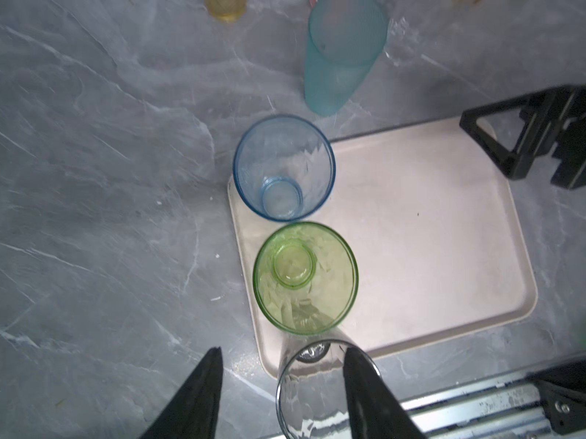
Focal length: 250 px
Question: Estimate the distance between the camera and the spot at pixel (211, 58). [centimeters]
Answer: 36

Question: Estimate the distance between the camera and the spot at pixel (44, 22). [centimeters]
Answer: 34

Question: Report the depth value at the spot at pixel (503, 166). [centimeters]
Answer: 22

Question: Tell me the distance between the camera and the spot at pixel (136, 384). [centimeters]
Answer: 31

